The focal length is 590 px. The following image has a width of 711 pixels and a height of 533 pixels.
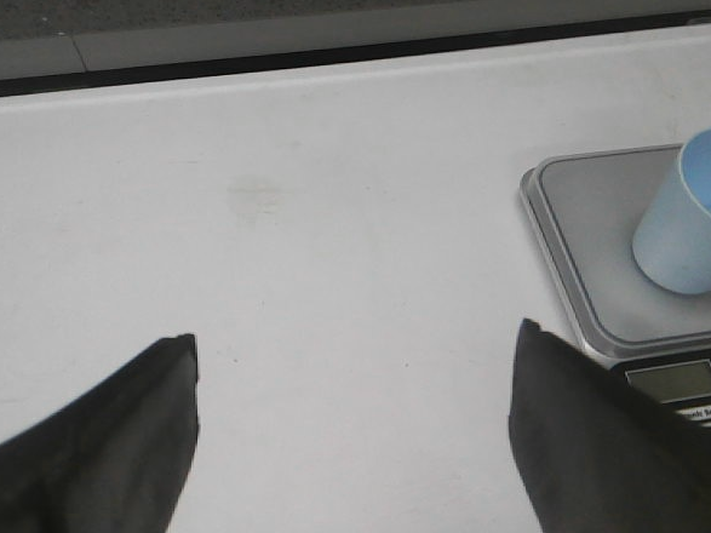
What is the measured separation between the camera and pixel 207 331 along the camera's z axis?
382 millimetres

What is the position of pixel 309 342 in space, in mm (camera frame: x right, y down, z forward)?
(-29, 48, 381)

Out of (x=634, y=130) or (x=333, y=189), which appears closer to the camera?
(x=333, y=189)

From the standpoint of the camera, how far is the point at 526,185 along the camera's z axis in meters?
0.428

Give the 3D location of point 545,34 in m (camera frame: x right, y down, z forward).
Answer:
(0.172, -0.210, 0.532)

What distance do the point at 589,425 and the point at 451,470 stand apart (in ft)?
0.900

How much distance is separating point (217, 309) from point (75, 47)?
0.785ft

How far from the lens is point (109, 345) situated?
14.76 inches

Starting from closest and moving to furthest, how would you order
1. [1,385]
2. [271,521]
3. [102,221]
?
[271,521]
[1,385]
[102,221]

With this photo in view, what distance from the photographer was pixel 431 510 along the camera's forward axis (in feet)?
1.101

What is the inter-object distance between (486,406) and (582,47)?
0.347 m

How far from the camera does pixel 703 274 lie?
33.5cm

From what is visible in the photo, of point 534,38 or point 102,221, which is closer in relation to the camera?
point 102,221

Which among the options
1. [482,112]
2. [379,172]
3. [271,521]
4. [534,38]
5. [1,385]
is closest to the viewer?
[271,521]

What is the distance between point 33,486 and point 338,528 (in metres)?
0.291

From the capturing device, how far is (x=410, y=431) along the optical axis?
1.170 feet

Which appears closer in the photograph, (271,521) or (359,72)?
(271,521)

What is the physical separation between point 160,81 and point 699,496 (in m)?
0.499

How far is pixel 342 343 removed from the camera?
382 mm

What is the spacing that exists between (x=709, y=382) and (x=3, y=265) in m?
0.451

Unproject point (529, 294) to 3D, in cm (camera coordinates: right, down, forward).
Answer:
(11.8, 1.9, 40.5)

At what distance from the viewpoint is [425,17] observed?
19.16 inches

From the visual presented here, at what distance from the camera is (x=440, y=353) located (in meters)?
0.382
